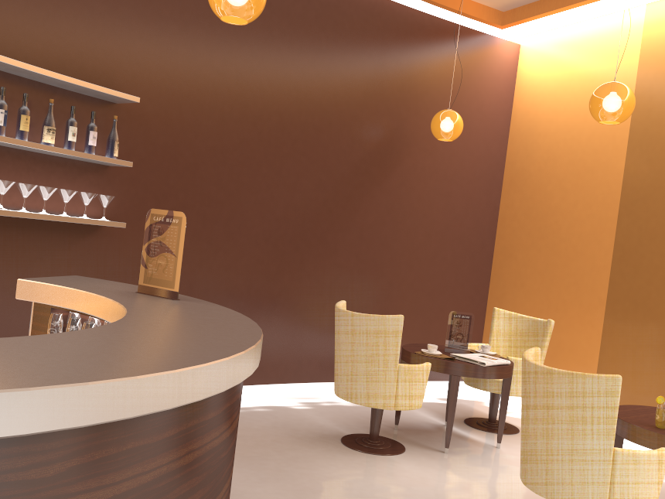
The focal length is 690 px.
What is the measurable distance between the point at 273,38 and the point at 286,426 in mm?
3216

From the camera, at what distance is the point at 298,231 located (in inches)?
244

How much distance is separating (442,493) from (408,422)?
5.32 feet

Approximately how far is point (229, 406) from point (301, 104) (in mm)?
4303

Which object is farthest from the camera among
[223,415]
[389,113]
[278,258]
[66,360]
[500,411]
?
[389,113]

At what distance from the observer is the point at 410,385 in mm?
4740

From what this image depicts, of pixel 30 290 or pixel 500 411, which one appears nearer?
pixel 30 290

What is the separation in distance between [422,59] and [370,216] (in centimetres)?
167

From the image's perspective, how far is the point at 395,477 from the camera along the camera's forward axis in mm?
4390

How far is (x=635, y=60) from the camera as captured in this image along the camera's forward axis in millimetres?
6246

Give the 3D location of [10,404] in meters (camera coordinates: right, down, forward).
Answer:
(-0.64, 0.31, 1.35)

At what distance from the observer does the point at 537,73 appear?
727 centimetres

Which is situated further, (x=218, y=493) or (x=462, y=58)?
(x=462, y=58)

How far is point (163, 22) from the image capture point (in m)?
5.08

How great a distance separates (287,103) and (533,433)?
3.67m

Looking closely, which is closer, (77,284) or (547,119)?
(77,284)

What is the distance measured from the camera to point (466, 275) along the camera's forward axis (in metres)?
7.40

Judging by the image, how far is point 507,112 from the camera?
7.51 meters

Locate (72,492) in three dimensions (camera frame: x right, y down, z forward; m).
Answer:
(-0.59, 0.55, 1.53)

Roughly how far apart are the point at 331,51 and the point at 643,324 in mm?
3624

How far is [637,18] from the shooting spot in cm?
627

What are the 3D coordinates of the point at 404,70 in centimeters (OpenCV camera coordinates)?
(71, -175, 677)

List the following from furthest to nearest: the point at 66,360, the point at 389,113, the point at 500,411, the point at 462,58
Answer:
the point at 462,58 > the point at 389,113 > the point at 500,411 > the point at 66,360
